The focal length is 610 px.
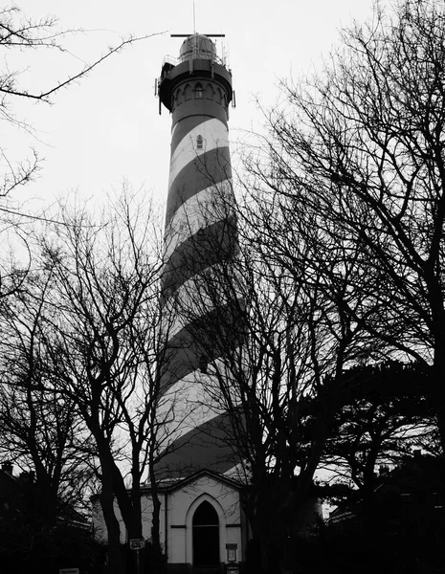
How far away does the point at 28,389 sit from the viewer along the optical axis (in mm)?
12367

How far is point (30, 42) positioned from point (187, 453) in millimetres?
18259

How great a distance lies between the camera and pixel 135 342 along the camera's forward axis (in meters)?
13.1

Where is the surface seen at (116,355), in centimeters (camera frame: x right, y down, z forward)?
(-205, 132, 1184)

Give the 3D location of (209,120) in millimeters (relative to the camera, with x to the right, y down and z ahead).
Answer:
(-572, -7127, 26141)

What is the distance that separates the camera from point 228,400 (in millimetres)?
11797

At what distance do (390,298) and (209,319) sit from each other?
5.11 metres

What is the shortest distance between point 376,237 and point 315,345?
2990 mm

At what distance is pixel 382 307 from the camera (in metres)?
7.90

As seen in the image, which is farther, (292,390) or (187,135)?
(187,135)

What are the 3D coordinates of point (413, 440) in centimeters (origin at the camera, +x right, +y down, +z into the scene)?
(623, 500, 1992)

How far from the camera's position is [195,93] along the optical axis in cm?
2705

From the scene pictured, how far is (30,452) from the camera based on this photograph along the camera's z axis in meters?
15.2

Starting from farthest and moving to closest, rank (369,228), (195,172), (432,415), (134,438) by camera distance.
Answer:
(195,172) → (432,415) → (134,438) → (369,228)

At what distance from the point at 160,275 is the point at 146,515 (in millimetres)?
12602

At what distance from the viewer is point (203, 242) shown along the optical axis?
1206cm

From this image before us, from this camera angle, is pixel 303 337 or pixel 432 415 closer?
pixel 303 337

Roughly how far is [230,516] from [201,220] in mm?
10491

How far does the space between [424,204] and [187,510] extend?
17606 mm

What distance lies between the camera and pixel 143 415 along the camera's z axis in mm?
13328

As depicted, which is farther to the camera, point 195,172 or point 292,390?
point 195,172

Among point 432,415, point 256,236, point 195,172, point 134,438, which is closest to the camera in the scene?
point 256,236

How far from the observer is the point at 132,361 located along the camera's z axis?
12492mm
